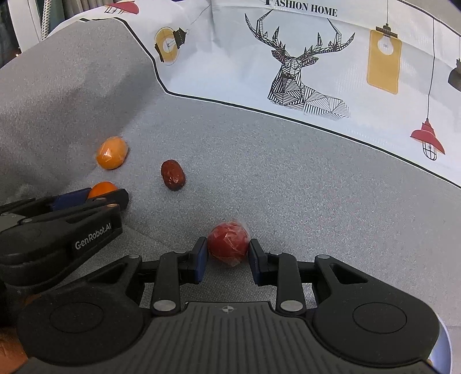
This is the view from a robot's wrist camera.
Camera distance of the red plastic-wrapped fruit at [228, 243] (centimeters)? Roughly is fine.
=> About 13 cm
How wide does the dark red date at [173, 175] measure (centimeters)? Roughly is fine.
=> About 2 cm
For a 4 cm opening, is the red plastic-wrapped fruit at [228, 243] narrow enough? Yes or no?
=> Yes
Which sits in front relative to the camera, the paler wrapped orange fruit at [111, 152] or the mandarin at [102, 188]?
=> The mandarin
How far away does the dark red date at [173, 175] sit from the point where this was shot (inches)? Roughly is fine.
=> About 8 in
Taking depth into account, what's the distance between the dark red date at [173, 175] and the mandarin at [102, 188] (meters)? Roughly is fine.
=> About 0.07 m
